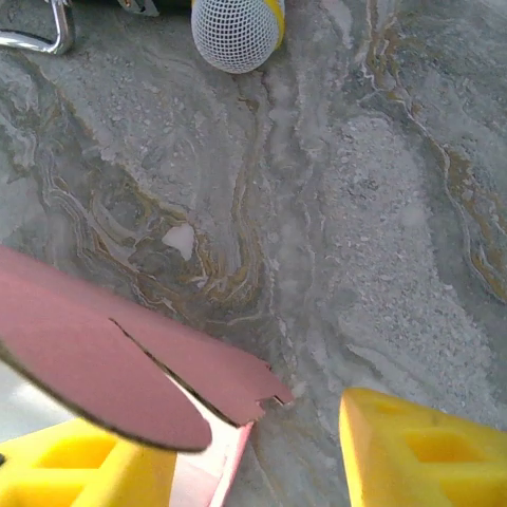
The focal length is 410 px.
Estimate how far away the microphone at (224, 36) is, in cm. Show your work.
Actual span: about 4.9 cm
Endpoints: (193, 36), (282, 36)
Span in pixels = 282 - 193 = 89 px
Depth = focal length * actual span / span in pixels = 410 * 4.9 / 89 = 22.6 cm
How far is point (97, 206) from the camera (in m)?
0.256
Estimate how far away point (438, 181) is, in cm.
21.3
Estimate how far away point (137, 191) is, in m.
0.252
